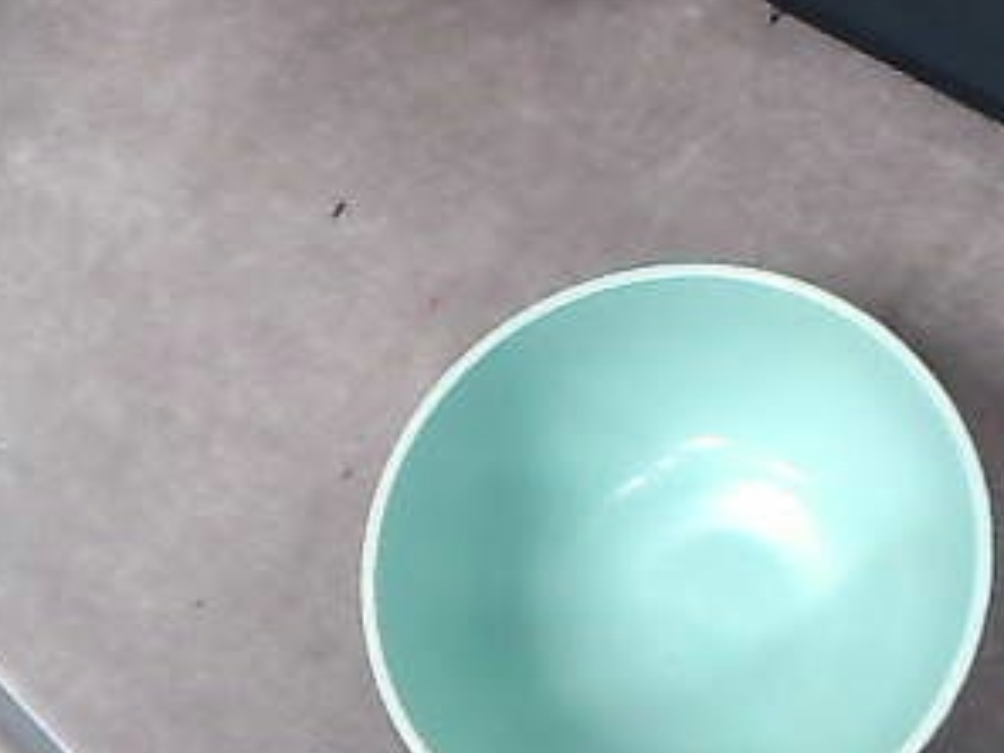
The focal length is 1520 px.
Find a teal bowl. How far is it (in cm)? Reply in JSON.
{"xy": [680, 547], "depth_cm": 34.0}
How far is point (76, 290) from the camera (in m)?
0.435
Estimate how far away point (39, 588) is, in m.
0.404
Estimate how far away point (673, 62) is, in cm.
38.8
